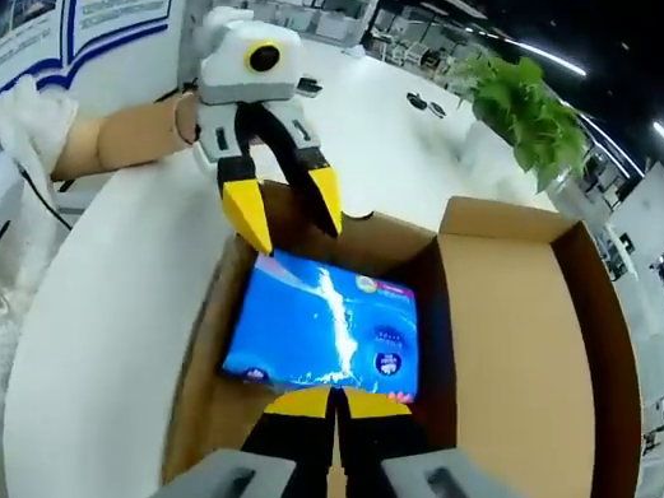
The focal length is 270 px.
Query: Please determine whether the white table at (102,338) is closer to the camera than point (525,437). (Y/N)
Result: N
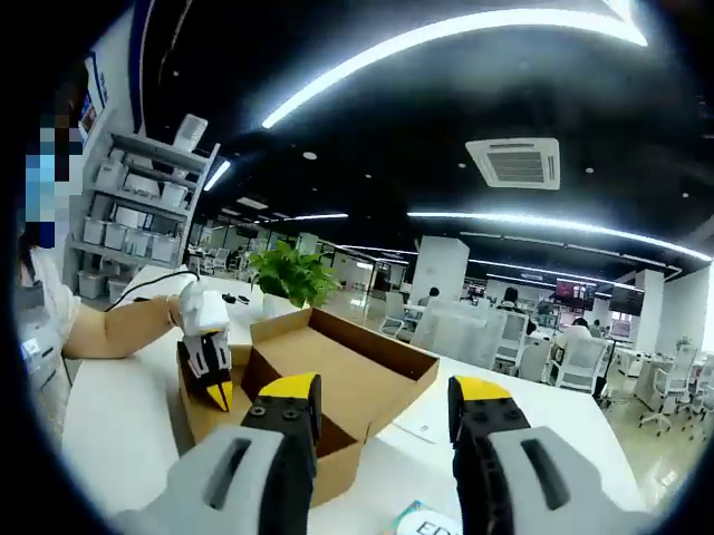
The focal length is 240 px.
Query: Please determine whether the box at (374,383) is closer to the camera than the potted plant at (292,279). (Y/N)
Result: Y
